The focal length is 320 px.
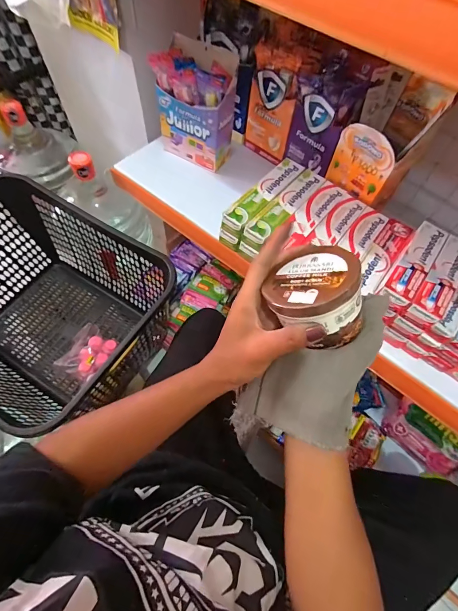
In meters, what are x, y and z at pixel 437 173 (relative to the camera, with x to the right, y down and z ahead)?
(0.379, -0.239, 0.575)

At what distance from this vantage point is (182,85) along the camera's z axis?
1.893 ft

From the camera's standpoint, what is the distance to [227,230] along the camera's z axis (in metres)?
0.569

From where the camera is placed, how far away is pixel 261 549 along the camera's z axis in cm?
33.3

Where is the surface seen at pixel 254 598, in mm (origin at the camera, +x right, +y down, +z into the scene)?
(23, 265, 286)

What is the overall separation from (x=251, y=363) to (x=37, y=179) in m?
1.087

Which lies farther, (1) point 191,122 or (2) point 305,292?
(1) point 191,122

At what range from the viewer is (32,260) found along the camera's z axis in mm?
946

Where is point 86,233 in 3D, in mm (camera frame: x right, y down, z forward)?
(-368, -185, 817)

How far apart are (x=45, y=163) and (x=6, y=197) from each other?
1.293 ft

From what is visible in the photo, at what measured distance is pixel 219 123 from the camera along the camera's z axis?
0.606 meters

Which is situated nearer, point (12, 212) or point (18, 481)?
point (18, 481)

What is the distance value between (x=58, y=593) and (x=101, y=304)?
0.846 meters

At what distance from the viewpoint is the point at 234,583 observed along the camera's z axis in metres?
0.284

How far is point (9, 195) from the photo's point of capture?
80.8 centimetres

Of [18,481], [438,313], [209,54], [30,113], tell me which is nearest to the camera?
[18,481]

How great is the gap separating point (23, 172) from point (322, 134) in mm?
997

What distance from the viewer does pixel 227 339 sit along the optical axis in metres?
0.288

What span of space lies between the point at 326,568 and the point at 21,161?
128.9 cm

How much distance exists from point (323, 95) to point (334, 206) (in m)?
0.184

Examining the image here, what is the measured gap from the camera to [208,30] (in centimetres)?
61.4

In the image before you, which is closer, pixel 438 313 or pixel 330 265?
pixel 330 265

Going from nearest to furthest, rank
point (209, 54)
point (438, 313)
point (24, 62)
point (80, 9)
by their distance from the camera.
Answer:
point (438, 313)
point (209, 54)
point (80, 9)
point (24, 62)
